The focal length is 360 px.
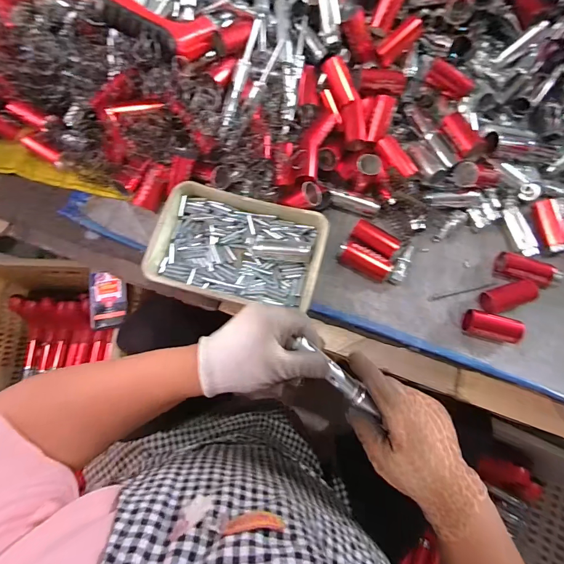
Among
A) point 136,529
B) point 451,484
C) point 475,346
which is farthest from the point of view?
point 475,346

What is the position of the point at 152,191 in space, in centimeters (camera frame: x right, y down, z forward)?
(-17.0, -11.9, 46.6)

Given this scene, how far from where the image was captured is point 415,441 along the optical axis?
1.017 ft

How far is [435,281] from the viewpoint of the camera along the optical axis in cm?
46.0

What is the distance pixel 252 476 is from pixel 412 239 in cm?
34.6

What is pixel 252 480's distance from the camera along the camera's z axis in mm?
297

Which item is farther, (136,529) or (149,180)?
(149,180)

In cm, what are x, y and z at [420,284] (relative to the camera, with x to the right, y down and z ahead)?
(17.7, 0.3, 45.5)

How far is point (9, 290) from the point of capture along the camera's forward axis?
859mm

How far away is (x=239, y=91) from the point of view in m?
0.468

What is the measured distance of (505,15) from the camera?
0.540 meters

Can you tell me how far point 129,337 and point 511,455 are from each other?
0.866m

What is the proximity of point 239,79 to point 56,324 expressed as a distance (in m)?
0.755

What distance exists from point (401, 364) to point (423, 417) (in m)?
0.121

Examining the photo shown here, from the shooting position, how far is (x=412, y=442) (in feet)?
1.020

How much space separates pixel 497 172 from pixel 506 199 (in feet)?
0.138

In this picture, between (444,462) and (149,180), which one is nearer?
(444,462)

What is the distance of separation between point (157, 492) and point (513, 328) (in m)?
0.406

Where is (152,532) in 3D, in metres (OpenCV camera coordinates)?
(-0.082, 0.159, 0.225)

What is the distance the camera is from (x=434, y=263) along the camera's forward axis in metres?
0.470

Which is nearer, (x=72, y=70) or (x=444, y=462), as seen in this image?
(x=444, y=462)

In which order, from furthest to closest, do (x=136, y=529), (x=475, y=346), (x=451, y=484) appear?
(x=475, y=346), (x=451, y=484), (x=136, y=529)

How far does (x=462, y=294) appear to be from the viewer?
46.0cm
